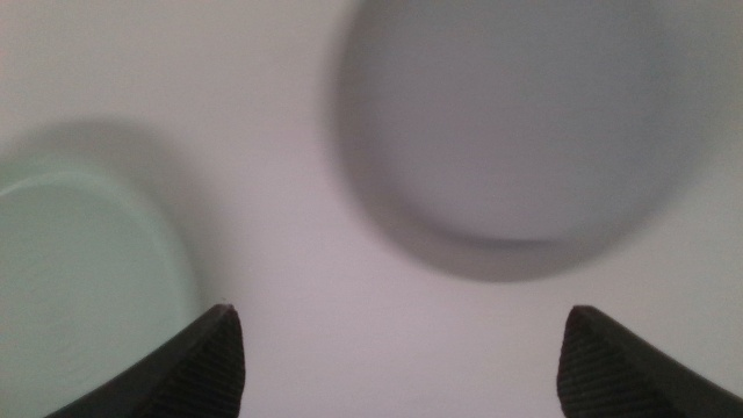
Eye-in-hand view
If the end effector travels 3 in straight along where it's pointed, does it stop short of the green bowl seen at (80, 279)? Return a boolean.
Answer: true
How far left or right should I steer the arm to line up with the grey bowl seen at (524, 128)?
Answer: 2.8 in to the right
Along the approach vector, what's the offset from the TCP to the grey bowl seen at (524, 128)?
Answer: approximately 6.7 in
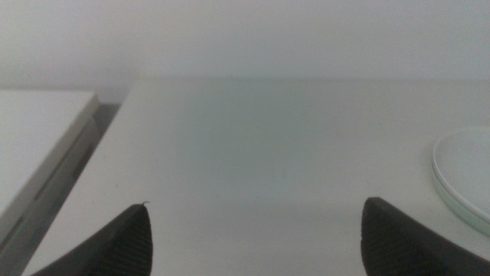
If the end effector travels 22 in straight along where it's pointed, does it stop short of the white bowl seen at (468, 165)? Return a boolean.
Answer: false
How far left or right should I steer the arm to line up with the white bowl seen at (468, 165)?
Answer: 10.8 in to the right
